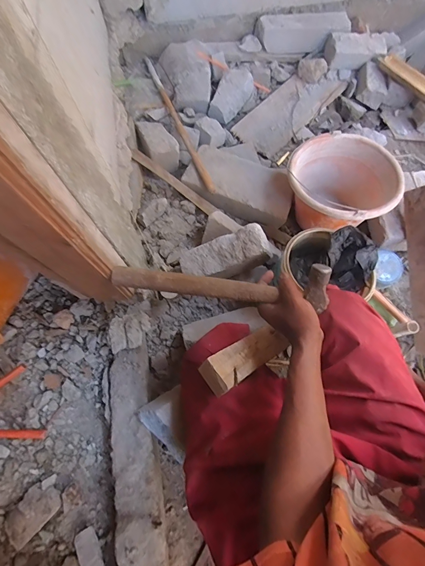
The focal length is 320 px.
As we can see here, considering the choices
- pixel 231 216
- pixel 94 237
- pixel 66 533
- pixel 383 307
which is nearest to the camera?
pixel 94 237

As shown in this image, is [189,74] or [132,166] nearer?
[132,166]

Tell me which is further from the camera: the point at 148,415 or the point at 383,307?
the point at 383,307

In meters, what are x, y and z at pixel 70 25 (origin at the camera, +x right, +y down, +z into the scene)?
(-0.236, -0.430, 0.535)

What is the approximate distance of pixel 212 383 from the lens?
483mm

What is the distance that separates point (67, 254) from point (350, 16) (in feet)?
3.73

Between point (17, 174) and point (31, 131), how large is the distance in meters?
0.05

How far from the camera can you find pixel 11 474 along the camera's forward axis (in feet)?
2.13

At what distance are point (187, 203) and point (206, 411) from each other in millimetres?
539

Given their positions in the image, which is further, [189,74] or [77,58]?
[189,74]

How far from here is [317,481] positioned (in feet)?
1.11

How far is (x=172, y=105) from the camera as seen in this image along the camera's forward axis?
94.1 cm

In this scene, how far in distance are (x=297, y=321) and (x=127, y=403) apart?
397 mm

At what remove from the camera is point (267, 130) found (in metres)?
0.95

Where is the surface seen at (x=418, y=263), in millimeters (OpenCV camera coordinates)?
(479, -46, 745)

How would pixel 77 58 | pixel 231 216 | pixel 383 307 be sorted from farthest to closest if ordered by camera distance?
pixel 231 216 → pixel 383 307 → pixel 77 58

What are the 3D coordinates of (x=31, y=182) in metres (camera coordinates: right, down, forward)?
(-0.162, -0.090, 0.287)

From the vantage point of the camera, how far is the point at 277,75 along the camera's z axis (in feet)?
3.30

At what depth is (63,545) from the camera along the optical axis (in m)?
0.62

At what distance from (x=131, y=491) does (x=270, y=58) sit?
1.21 meters

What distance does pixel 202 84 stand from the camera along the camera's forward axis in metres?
0.94

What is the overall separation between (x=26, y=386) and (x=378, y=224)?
919 millimetres

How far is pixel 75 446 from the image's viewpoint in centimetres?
67.2
